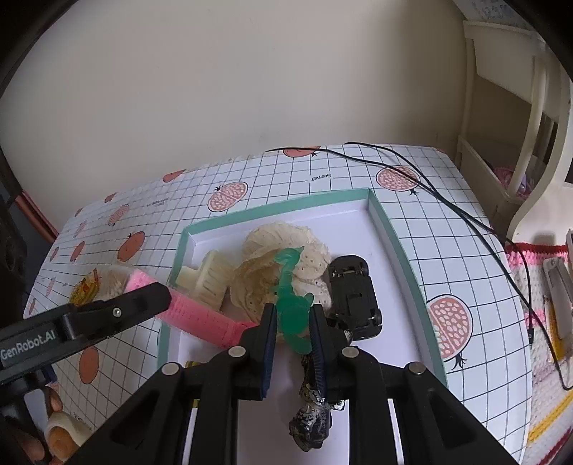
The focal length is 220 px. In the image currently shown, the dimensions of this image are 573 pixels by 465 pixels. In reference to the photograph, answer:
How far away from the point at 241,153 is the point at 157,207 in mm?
224

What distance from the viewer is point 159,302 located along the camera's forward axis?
0.113 m

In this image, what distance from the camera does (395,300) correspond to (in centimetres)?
17.9

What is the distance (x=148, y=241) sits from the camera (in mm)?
307

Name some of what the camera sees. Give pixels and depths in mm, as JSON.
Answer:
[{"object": "dark metallic trinket", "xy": [312, 422], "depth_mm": 112}, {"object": "black toy car", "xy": [353, 297], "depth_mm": 164}]

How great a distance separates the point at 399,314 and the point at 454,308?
60 millimetres

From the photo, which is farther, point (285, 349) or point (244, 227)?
point (244, 227)

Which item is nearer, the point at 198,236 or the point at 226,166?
the point at 198,236

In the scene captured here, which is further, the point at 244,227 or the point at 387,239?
the point at 244,227

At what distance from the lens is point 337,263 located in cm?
18.5

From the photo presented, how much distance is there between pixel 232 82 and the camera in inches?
12.81

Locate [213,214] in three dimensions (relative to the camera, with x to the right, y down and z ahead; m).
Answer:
(-0.112, -0.055, 0.306)

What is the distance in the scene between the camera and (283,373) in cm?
16.2

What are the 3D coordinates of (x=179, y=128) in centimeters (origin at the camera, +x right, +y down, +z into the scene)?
(-25.8, -28.9, 40.7)

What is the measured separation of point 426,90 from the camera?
0.278 meters

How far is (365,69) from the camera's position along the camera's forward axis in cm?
28.0

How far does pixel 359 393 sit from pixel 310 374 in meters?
0.083

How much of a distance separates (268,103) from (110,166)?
1.777ft
